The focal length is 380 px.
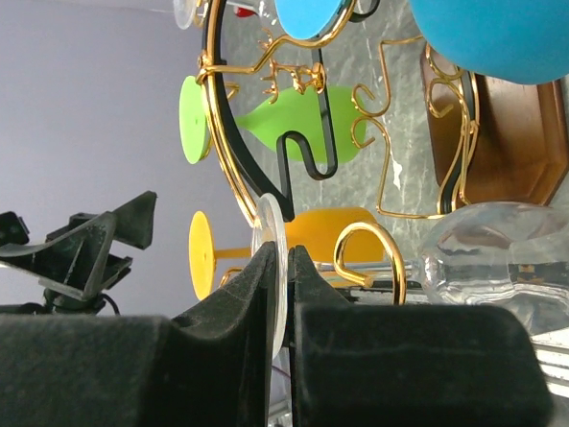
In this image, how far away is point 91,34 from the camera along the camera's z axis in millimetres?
876

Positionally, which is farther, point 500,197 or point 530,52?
point 500,197

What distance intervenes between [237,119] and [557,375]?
1.260 ft

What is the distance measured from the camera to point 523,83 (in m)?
0.221

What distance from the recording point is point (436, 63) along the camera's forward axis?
397mm

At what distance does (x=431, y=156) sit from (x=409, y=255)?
13.6cm

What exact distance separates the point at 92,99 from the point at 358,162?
645 millimetres

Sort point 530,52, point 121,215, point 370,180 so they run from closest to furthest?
point 530,52 < point 121,215 < point 370,180

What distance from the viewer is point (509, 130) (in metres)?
0.340

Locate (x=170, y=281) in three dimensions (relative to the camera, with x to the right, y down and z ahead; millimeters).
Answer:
(-260, 155, 875)

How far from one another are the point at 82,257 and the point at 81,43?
70.8 centimetres

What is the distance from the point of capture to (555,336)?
340 millimetres

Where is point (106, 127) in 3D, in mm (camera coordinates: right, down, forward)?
(-402, -196, 862)

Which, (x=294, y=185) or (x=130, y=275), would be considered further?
(x=130, y=275)

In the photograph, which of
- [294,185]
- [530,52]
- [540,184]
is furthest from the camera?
[294,185]

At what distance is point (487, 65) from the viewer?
0.202m

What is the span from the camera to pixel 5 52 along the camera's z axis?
2.618 feet

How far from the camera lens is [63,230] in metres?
0.454

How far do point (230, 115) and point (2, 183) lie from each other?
74.8 centimetres

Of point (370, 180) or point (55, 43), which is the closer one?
point (370, 180)

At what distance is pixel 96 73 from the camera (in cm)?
86.8

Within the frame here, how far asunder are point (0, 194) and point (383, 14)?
0.778 meters

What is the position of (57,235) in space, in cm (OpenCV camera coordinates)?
(-26.1, 2.5, 44.1)
